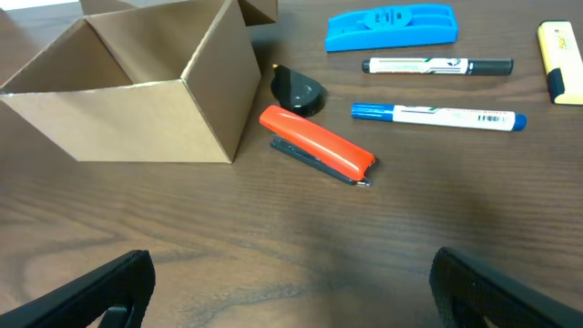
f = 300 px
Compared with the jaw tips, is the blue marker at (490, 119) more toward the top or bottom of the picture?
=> top
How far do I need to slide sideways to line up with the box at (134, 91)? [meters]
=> left by 0.116 m
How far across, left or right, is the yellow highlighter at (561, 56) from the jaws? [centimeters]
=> right by 24.6 cm
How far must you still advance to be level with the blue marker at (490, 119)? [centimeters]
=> 16.0 cm
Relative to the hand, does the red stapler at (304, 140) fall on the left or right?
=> right
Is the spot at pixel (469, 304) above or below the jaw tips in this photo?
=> below
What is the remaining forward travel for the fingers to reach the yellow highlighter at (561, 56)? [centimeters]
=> 21.3 cm
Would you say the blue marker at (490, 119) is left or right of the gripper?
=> right
